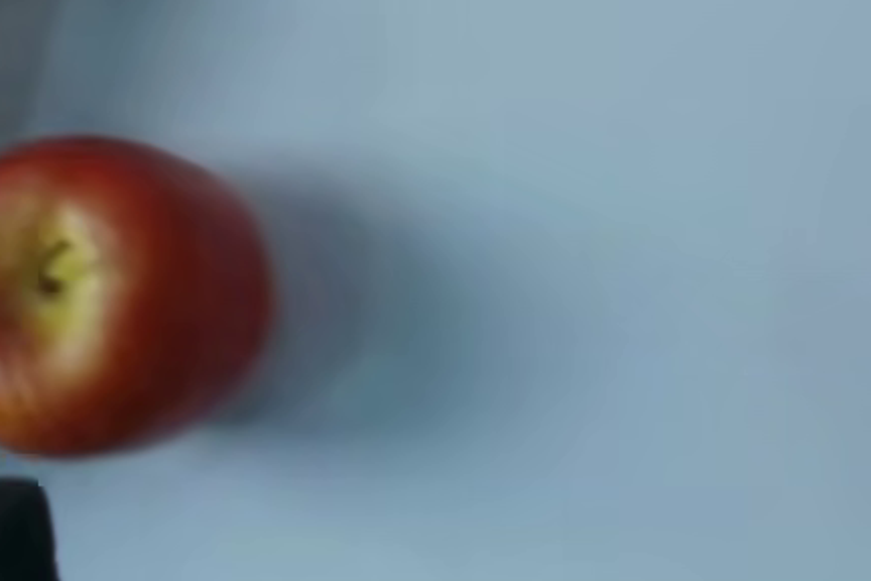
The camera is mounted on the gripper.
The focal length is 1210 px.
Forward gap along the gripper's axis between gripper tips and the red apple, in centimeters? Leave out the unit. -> 14.4
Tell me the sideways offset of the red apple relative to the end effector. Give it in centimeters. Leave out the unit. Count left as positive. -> 9.3
